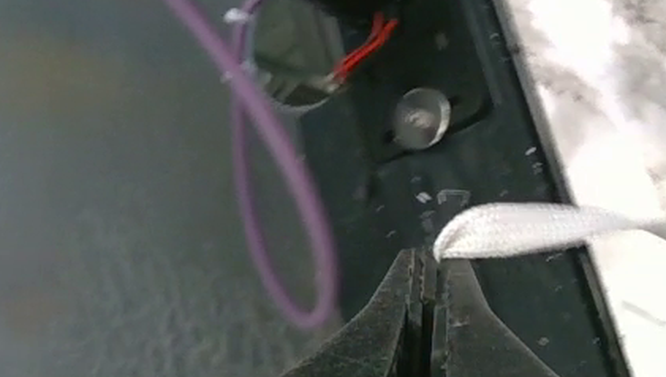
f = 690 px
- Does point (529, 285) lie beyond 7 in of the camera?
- yes
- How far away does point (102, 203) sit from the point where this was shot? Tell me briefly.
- The picture puts point (102, 203) at a depth of 19.8 in.
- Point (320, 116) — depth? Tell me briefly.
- Point (320, 116) is at a depth of 14.7 in.
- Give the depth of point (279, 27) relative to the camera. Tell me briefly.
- The camera is separated from point (279, 27) by 15.9 in.
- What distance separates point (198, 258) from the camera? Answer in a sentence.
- In this image, the depth of point (198, 258) is roughly 16.8 in.
